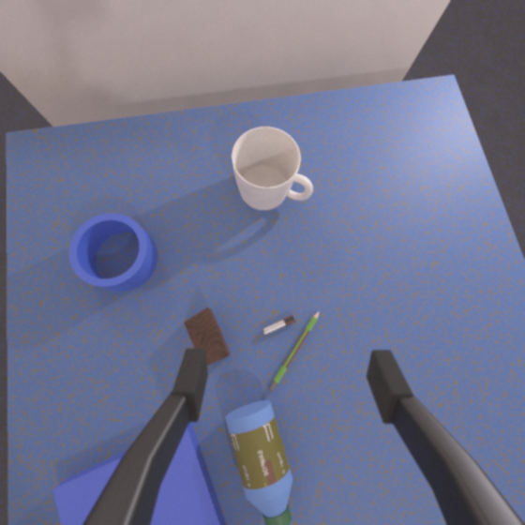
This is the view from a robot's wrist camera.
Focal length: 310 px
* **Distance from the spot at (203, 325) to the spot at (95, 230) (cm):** 18.9
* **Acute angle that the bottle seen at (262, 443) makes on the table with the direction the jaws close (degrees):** 73
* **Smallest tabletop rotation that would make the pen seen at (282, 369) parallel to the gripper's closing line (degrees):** 57
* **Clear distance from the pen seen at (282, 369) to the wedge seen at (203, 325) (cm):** 6.4
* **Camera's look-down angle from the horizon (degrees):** 77
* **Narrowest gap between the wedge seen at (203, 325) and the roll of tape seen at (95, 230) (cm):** 7.7
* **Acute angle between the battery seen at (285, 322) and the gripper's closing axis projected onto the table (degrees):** 25
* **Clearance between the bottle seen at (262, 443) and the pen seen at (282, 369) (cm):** 1.3
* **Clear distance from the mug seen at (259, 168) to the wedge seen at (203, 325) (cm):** 15.3
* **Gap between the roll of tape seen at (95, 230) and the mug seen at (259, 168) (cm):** 13.6
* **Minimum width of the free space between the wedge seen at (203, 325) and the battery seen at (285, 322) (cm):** 5.1
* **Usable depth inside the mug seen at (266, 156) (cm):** 8.0
